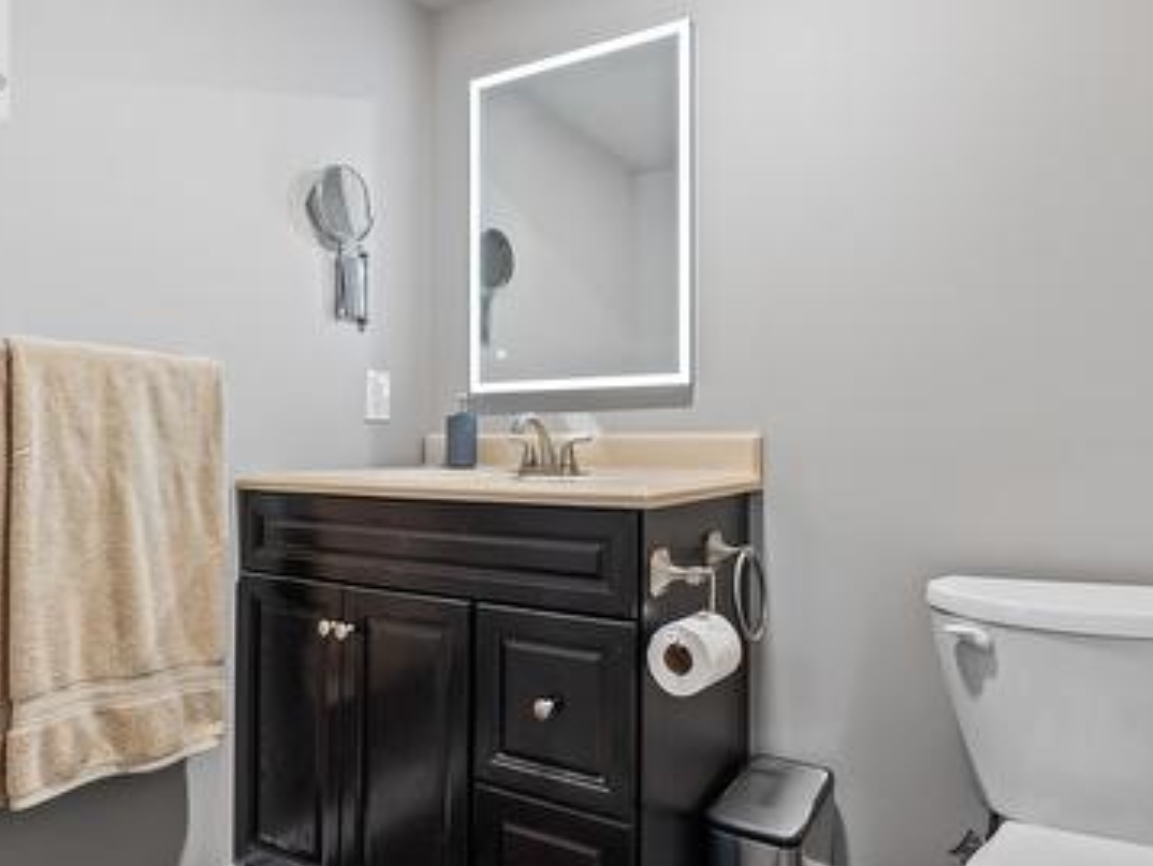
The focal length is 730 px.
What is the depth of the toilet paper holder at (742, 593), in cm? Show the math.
Endpoints: (649, 557), (768, 612)
Real size ≈ 25.9 cm
Apparent size = sqrt((768 - 649)^2 + (612 - 557)^2) = 131 px
Distance = focal length * real size / apparent size = 730 * 25.9 / 131 = 144.3 cm
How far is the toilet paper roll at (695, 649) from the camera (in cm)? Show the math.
Endpoints: (649, 675), (738, 631)
Real size ≈ 15.7 cm
Apparent size = sqrt((738 - 649)^2 + (675 - 631)^2) = 99 px
Distance = focal length * real size / apparent size = 730 * 15.7 / 99 = 115.8 cm
